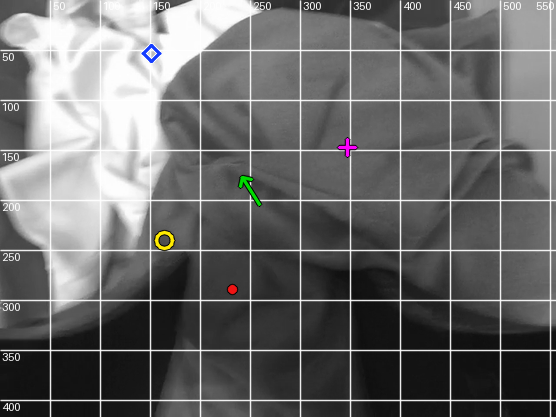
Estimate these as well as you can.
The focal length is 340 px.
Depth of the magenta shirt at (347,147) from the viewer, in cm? Approximately 12.3 cm.
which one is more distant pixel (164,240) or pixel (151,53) Pixel (151,53), it's more distant.
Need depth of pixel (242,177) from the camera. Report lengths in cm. Roughly 11.8 cm.
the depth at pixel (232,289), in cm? 12.1 cm from the camera.
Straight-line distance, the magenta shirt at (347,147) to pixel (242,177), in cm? The distance is about 3.9 cm.
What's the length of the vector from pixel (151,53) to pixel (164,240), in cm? approx 10.6 cm
